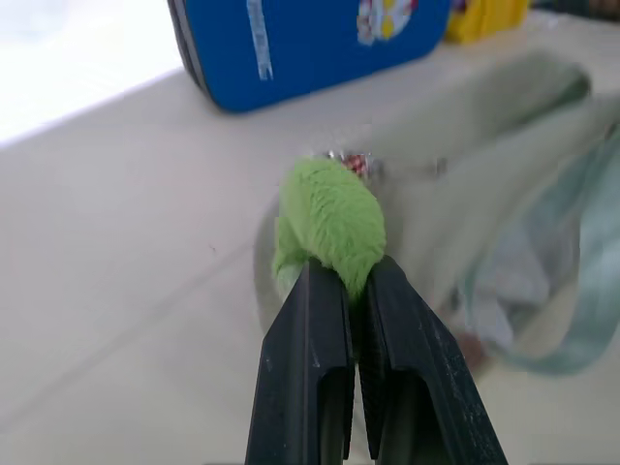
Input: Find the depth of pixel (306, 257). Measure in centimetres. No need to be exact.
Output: Approx. 9 centimetres
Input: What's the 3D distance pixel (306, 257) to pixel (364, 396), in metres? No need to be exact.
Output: Approx. 0.03 metres
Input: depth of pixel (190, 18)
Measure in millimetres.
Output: Approx. 392 millimetres
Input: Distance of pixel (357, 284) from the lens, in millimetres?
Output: Approx. 77 millimetres
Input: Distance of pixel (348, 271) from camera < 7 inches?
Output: Yes
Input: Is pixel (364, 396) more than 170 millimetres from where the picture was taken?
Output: No
